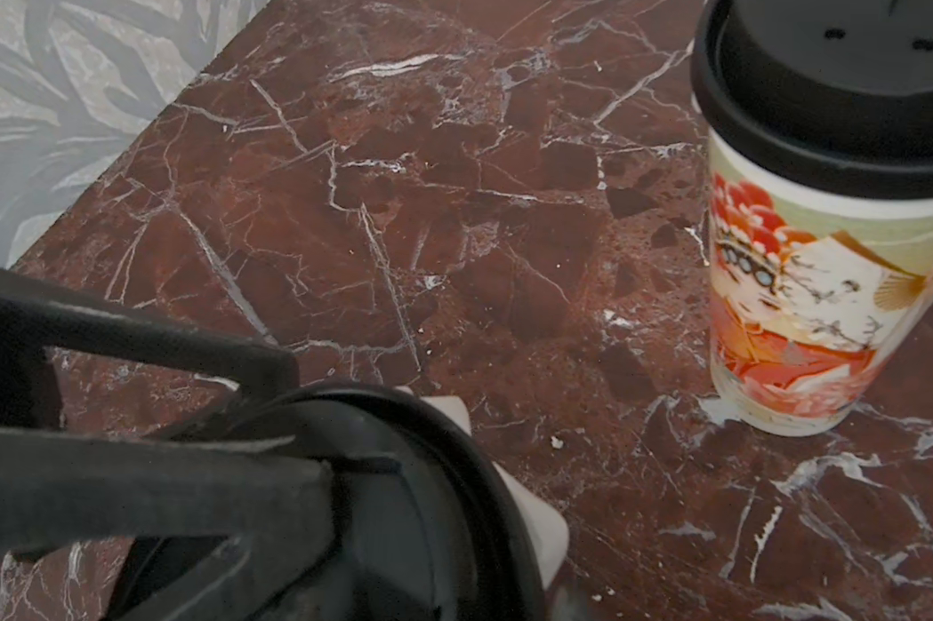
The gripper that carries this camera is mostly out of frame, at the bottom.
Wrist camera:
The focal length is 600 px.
**pointing at the black lid at (x=917, y=35): required horizontal and vertical move
A: 0.107 metres left, 0.073 metres up
B: 0.107 metres right, 0.073 metres up
C: 0.107 metres right, 0.073 metres down
D: 0.107 metres left, 0.073 metres down**
B

**distance from camera to the black lid at (x=917, y=35)?
A: 0.134 metres
B: 0.069 metres**
A

